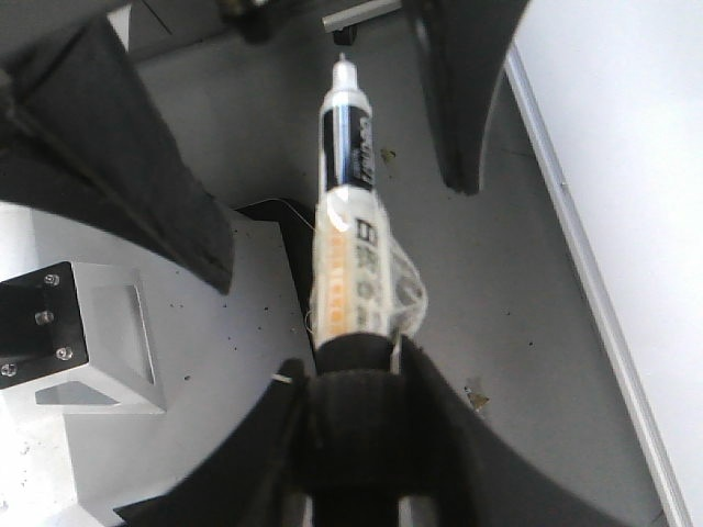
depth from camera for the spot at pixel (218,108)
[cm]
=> about 120.3 centimetres
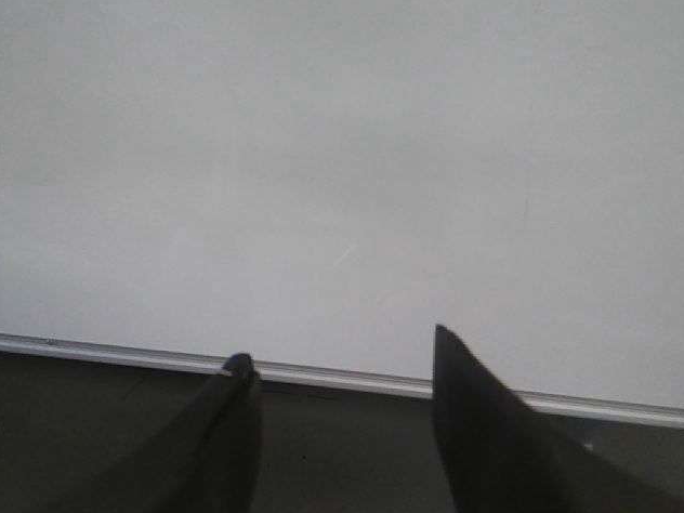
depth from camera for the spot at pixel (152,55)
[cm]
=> about 31.5 centimetres
